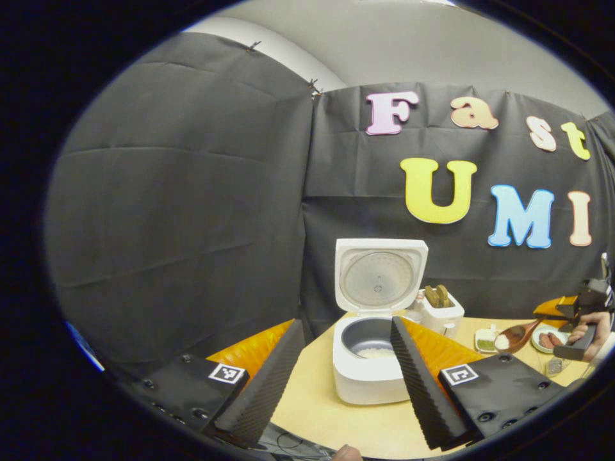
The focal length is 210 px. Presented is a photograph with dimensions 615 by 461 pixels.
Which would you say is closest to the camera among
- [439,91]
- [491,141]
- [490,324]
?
[490,324]

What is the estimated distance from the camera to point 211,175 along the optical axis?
2.286ft

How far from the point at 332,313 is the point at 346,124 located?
1.28 m

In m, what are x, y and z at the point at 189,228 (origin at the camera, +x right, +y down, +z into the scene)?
(-0.422, -0.012, 0.638)

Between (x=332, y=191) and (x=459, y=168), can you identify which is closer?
(x=459, y=168)

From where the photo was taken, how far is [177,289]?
0.58 m

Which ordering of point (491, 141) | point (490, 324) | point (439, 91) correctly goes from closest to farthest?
point (490, 324), point (491, 141), point (439, 91)

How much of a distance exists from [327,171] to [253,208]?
1.589 ft

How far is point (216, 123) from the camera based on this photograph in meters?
0.66

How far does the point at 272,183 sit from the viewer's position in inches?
38.32

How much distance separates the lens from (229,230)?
784 millimetres

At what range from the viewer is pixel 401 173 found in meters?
0.88

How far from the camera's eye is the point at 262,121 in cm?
87.2

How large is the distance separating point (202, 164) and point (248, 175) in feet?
0.78

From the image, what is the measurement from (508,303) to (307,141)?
1.55 m

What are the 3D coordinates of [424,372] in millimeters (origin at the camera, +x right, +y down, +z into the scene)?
(47, 73, 58)

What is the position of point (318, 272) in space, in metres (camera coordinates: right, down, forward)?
(0.058, 0.269, 1.134)

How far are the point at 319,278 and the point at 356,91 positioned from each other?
4.463 feet

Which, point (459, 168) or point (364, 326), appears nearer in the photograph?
point (364, 326)

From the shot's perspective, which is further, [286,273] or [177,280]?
[286,273]

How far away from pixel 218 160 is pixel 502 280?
1.38m

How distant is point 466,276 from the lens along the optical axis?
70.9 cm

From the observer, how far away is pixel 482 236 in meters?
0.66
